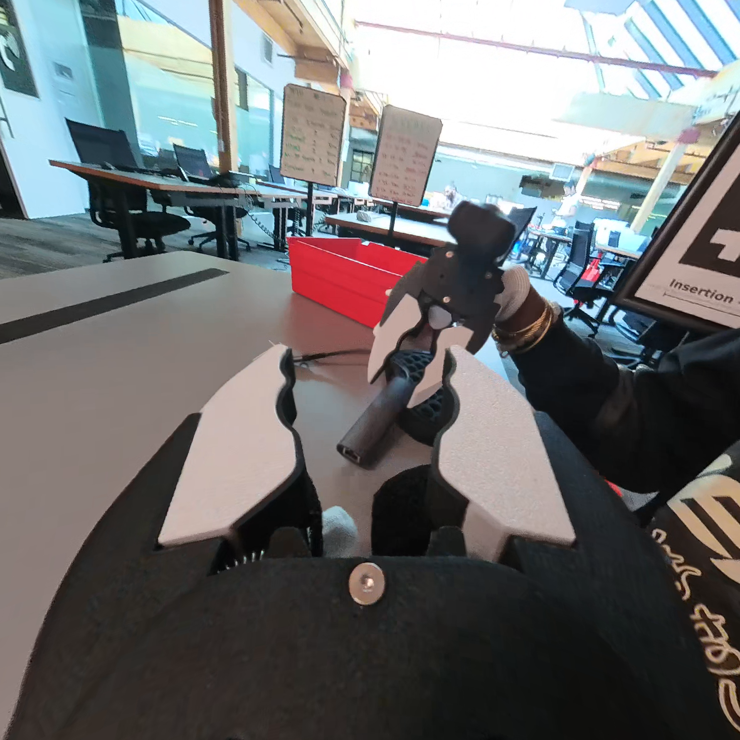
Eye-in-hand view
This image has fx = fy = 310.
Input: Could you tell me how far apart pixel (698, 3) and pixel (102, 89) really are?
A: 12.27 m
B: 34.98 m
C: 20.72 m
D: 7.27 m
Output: D: 7.27 m
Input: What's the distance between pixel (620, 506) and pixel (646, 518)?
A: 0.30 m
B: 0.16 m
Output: A: 0.30 m
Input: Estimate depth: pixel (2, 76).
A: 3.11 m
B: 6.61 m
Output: A: 3.11 m
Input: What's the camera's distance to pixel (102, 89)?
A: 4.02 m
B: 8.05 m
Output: A: 4.02 m
